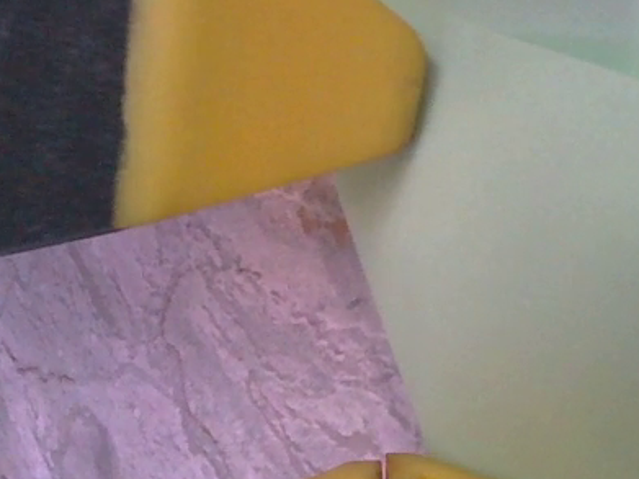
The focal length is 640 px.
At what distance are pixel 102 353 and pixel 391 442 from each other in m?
0.091

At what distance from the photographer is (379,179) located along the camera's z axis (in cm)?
9.3

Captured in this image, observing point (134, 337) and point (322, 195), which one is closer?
point (322, 195)

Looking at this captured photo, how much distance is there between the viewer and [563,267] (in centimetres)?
7.2

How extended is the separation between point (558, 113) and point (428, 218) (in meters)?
0.023

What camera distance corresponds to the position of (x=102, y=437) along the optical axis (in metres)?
0.169

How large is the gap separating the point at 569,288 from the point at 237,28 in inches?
1.81

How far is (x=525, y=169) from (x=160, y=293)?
0.090m

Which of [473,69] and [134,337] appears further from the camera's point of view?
[134,337]

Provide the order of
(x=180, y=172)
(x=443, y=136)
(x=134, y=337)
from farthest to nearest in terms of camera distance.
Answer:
(x=134, y=337), (x=443, y=136), (x=180, y=172)

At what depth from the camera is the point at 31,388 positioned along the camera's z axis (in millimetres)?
197

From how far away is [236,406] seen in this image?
127 mm

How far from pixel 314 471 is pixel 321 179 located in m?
0.052

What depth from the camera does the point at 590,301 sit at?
0.070m

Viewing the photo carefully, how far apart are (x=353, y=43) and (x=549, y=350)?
0.141ft

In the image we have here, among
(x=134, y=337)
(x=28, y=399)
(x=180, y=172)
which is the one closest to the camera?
(x=180, y=172)

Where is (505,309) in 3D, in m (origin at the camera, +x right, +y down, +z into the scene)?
(0.024, 0.009, 0.079)

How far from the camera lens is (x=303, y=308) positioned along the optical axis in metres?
0.110

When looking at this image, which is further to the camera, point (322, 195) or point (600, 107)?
point (322, 195)

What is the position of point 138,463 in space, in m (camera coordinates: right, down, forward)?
(-0.043, 0.054, 0.157)

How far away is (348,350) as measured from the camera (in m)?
0.103

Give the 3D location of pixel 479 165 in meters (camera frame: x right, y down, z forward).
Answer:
(0.020, -0.009, 0.079)

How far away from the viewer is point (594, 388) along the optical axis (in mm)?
70
